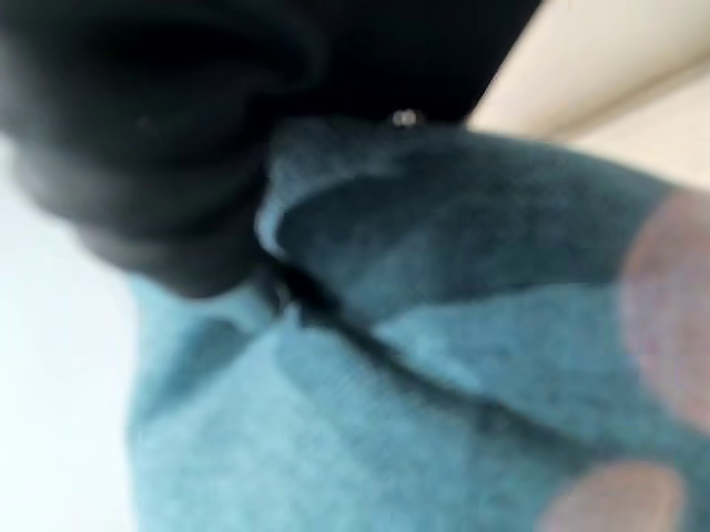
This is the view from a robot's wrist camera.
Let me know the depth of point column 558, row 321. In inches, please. Point column 558, row 321 sits about 3.0 inches away.
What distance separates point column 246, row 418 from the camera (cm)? 9.8 centimetres from the camera.
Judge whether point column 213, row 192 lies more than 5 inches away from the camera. no
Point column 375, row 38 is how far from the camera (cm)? The camera is 6.8 centimetres from point column 375, row 38.
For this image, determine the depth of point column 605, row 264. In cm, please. About 7.5 centimetres from the camera.
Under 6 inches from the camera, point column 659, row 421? yes
